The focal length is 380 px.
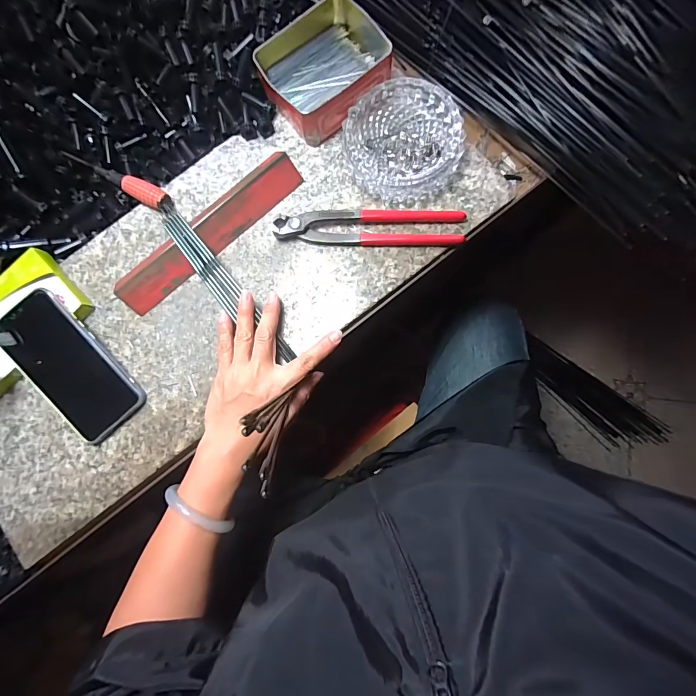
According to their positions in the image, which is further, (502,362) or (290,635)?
(502,362)

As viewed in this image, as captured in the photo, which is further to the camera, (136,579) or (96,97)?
(96,97)

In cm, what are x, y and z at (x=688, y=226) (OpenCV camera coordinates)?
(78.2, -28.1, 87.8)

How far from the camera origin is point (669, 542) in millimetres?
206

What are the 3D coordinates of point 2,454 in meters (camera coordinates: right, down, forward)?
(-0.370, 0.114, 0.399)

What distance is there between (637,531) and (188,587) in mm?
330

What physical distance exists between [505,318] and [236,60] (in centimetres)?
48.4

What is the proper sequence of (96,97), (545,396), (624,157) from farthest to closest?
(545,396)
(96,97)
(624,157)

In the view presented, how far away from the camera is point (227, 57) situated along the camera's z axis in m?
0.41

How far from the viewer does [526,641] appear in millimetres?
195

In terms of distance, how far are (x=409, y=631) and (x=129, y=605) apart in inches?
9.66

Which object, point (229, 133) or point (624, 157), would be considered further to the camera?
point (229, 133)

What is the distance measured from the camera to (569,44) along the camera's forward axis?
15.32 inches

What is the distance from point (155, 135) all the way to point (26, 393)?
0.33 m

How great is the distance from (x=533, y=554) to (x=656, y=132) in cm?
40.0

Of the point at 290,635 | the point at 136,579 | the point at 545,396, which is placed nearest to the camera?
the point at 290,635

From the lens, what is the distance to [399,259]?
0.40m

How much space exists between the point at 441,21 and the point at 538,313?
0.91 metres

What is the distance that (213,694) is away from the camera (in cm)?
23.9

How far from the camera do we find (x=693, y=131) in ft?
1.17

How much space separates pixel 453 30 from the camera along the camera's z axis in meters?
0.40

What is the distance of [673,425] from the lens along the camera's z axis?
41.41 inches

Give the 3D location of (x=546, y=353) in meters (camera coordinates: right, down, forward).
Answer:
(0.583, 0.017, 1.119)
